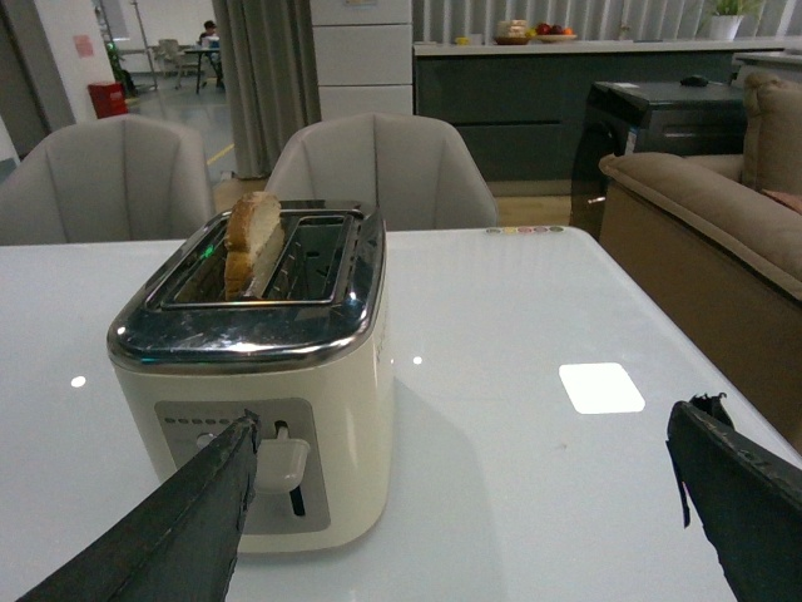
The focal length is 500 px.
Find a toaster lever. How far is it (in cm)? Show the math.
Position in the image: (287, 458)
Edge pixels: (279, 494), (286, 427)
Span in the image = √((286 - 279)² + (494 - 427)²) = 67 px
Real span ≈ 3.5 cm
Depth = focal length × real span / span in the image = 500 × 3.5 / 67 = 26.1 cm
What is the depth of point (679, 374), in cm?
52.8
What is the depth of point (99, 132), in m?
1.024
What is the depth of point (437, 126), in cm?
103.1
